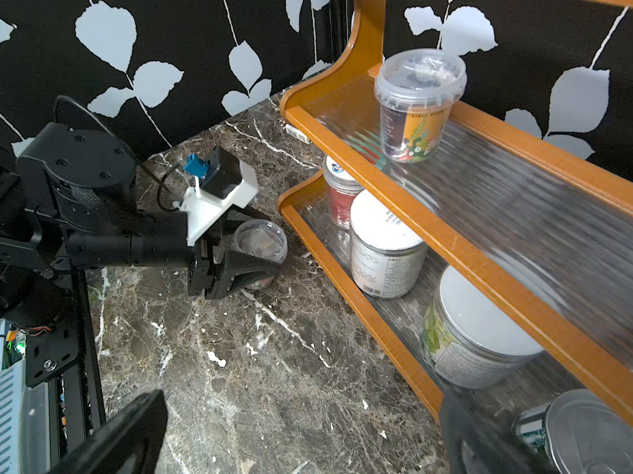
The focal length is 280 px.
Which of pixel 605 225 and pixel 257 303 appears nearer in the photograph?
pixel 605 225

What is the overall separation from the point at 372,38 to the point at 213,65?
42.7 cm

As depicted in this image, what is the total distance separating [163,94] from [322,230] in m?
0.462

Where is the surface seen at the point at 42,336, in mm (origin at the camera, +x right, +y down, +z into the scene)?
(-383, 130, 372)

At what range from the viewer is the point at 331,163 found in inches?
14.17

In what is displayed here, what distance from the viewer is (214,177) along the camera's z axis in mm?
239

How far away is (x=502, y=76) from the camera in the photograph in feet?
1.619

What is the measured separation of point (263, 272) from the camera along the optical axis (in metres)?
0.329

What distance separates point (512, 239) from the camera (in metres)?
0.219

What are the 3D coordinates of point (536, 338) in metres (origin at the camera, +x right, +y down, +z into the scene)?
(0.129, 0.056, 0.175)

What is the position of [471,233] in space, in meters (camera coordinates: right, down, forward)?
(0.118, -0.002, 0.227)

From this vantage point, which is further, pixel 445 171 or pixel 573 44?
pixel 573 44

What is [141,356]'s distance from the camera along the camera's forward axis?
0.355 meters

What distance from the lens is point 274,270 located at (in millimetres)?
336

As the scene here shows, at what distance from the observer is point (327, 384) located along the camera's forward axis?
0.315 meters

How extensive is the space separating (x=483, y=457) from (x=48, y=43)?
0.706 m

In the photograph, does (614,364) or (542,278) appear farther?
(542,278)

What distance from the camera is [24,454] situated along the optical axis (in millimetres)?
297

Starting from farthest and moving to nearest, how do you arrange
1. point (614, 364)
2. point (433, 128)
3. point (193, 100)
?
point (193, 100), point (433, 128), point (614, 364)

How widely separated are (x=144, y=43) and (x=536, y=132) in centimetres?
71.2

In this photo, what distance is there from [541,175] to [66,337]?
1.888 ft

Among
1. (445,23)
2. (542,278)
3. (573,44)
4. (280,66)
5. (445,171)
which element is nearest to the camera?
(542,278)

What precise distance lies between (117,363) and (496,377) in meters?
0.427
